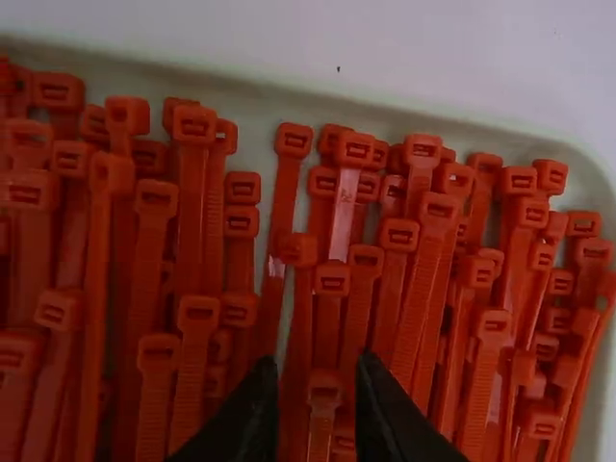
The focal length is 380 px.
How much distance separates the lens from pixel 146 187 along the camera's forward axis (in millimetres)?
87

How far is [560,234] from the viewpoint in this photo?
0.112 metres

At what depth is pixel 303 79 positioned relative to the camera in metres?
0.098

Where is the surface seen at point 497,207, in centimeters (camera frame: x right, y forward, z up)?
(5.5, 11.5, 0.8)

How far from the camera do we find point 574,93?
0.420ft

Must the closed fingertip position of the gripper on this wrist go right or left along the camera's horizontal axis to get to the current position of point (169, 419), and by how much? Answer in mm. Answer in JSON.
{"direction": "left", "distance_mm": 36}

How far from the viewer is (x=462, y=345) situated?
0.347ft

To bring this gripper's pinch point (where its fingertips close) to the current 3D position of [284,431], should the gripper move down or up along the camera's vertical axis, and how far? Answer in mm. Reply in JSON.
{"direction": "down", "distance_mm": 18}

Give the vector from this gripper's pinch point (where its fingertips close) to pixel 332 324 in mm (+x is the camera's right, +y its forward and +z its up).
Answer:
(4, 4, 11)

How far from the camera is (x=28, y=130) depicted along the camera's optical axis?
83mm

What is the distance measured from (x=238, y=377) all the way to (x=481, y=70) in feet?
0.379

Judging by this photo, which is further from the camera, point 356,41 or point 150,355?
point 356,41

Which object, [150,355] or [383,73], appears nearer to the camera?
[150,355]

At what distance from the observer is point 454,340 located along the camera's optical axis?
0.105 m

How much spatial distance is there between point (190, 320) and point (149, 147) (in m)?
0.043

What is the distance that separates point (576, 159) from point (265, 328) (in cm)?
10.8

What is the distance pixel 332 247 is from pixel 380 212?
1.7cm

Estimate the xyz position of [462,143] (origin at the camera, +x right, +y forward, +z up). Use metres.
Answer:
(0.043, 0.111, 0.027)

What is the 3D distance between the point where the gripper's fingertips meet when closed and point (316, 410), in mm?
11

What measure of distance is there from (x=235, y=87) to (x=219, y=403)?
0.074 m

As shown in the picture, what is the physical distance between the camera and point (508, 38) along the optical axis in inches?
4.79

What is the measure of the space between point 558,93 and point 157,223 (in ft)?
0.439

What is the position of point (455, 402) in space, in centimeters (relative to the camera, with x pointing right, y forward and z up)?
(4.0, 10.6, -4.8)

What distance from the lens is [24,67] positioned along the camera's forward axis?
8.5 cm

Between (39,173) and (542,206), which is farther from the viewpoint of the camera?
(542,206)
